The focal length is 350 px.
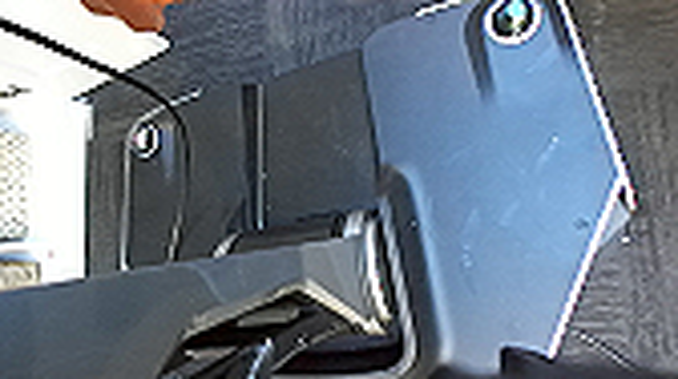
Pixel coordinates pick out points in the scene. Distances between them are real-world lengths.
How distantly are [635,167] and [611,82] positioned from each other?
0.427 ft

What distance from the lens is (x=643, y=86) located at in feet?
1.656

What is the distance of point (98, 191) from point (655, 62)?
3.773 ft

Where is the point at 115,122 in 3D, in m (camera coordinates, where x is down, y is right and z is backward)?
(-0.177, -0.543, -0.890)

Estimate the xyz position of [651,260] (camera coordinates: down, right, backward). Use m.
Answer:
(0.094, 0.448, -0.486)

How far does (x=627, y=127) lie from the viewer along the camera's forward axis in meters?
0.511

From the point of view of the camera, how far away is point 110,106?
896 mm

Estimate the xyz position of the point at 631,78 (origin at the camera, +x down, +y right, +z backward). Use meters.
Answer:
(-0.167, 0.441, -0.510)

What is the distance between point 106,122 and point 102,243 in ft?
1.017

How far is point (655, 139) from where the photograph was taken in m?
0.498

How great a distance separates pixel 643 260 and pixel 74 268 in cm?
117.0

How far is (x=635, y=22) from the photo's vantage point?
509mm

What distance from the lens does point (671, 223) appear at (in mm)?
482

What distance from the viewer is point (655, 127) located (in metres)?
0.498

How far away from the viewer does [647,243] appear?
19.22 inches

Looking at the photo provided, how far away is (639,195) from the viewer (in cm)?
50.0
